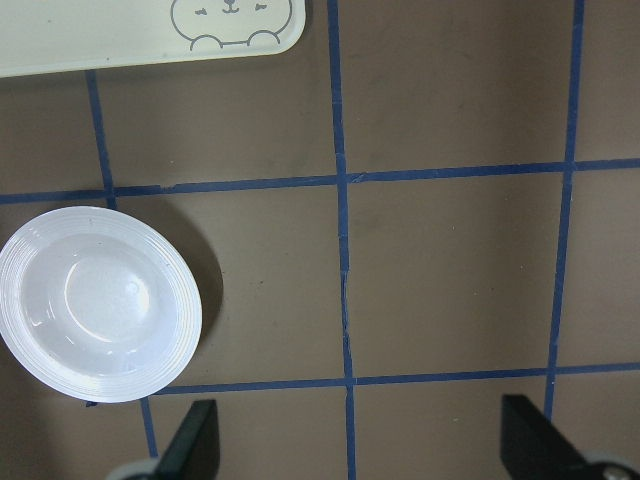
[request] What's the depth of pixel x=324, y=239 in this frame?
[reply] 50.4 centimetres
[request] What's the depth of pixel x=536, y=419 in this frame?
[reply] 12.7 centimetres
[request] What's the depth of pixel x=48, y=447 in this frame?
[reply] 57.1 centimetres
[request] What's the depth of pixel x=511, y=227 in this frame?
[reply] 50.1 centimetres
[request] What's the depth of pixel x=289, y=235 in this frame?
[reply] 50.3 centimetres
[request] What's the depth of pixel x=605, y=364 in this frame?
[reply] 54.2 centimetres
